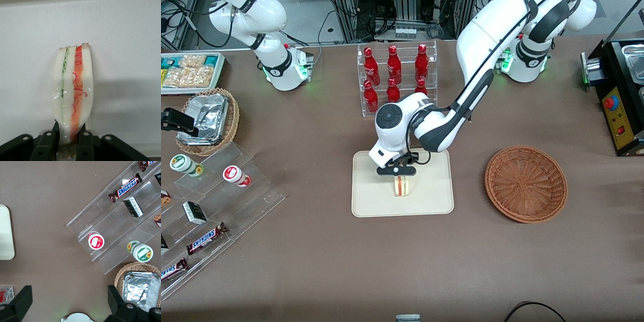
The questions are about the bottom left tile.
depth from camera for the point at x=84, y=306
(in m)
The point at x=84, y=306 sits about 0.711 m away.

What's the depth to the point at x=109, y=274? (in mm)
Its depth is about 666 mm.

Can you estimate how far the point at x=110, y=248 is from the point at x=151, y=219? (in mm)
About 212 mm, straight-line.

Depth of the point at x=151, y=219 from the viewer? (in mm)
It's 566 mm away.

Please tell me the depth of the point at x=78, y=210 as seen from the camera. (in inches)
The camera is 22.9 in from the point at x=78, y=210.

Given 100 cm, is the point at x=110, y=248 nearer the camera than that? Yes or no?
yes

